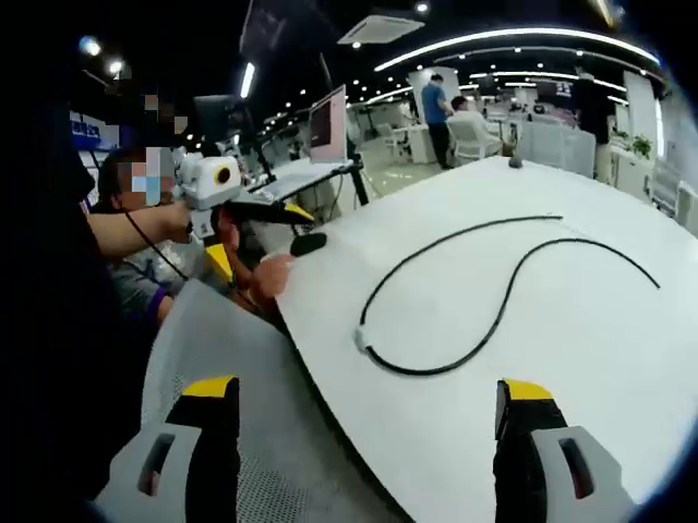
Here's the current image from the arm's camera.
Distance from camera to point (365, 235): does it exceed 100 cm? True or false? False.
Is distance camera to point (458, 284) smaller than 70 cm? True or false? True.
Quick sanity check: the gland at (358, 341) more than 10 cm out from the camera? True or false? True.
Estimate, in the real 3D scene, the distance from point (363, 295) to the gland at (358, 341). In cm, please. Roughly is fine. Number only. 9
